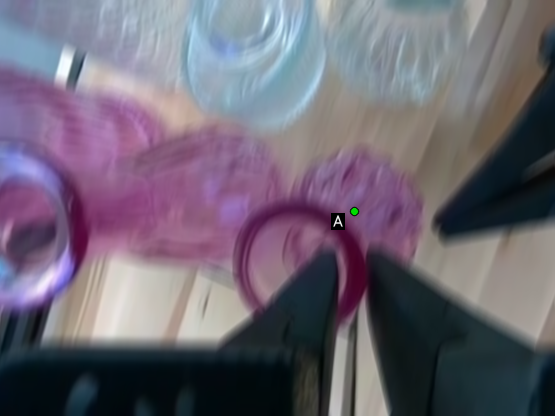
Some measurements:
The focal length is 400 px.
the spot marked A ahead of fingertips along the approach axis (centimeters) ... 3.8
